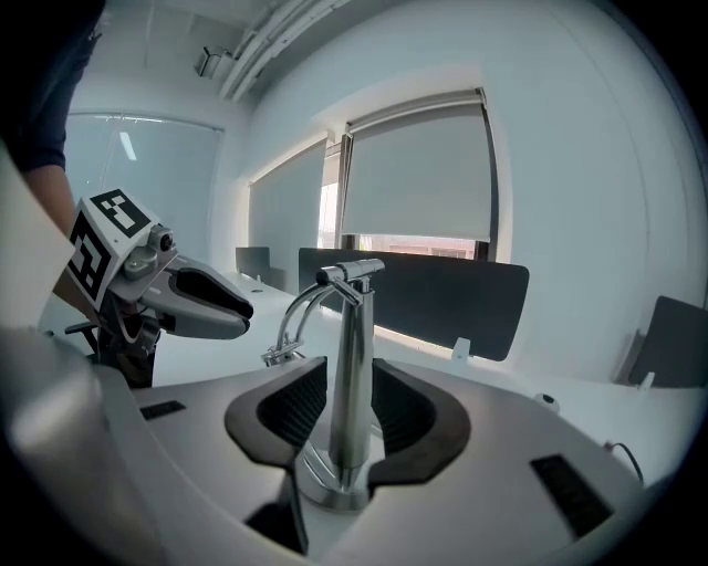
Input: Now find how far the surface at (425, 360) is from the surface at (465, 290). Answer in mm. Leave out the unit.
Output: 203
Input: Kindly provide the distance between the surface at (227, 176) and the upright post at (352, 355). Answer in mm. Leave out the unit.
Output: 2225
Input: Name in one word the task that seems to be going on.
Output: Grasping
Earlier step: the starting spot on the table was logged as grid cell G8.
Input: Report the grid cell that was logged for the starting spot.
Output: Grid cell G8
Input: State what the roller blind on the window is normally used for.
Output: Blocking sunlight
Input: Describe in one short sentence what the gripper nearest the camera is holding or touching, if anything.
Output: Its jaws are on either side of a shiny metal upright with curved arms.
